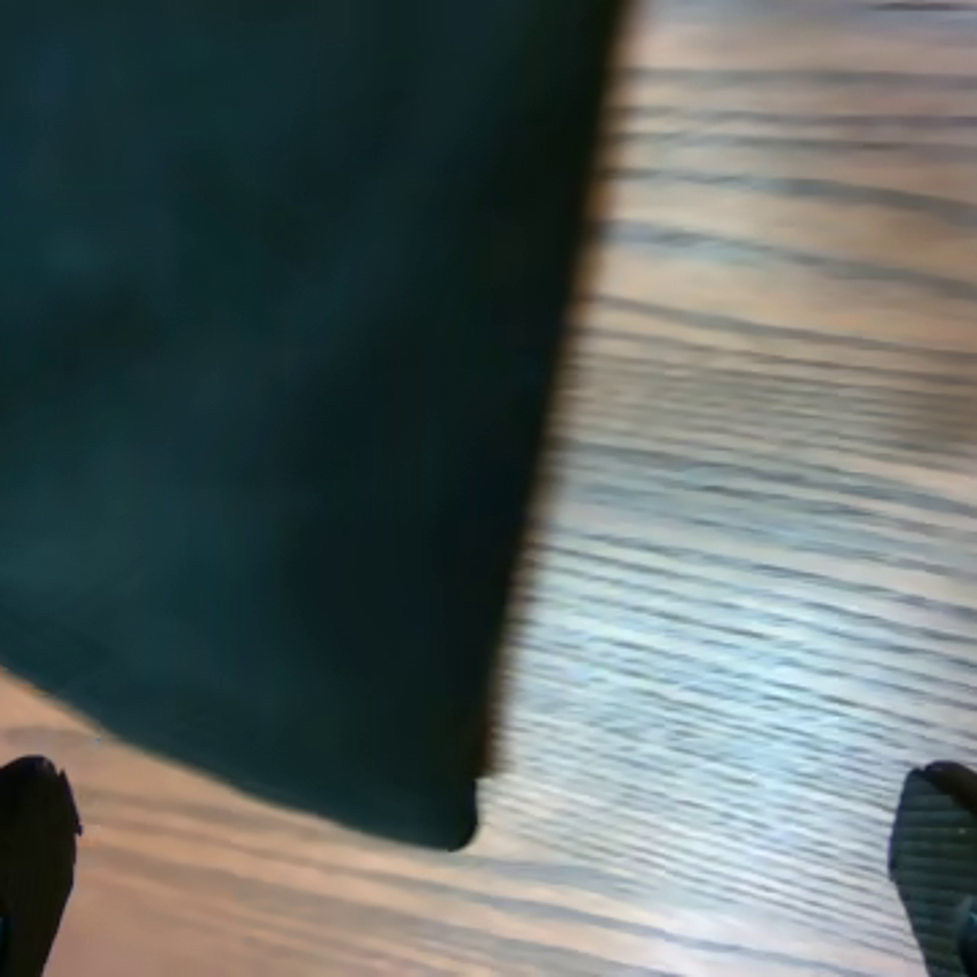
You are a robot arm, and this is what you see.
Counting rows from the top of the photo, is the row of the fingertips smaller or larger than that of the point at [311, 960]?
The row number is smaller for the fingertips.
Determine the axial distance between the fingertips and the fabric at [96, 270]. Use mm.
The gripper's remaining advance to be level with the fabric at [96, 270] is 91 mm.
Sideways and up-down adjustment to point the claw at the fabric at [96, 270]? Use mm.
For the TCP to aim directly at the fabric at [96, 270], the required in-plane correction is 72 mm to the left and 40 mm up.
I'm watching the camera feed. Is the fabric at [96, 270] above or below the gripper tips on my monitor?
In the image, the fabric at [96, 270] is above the gripper tips.
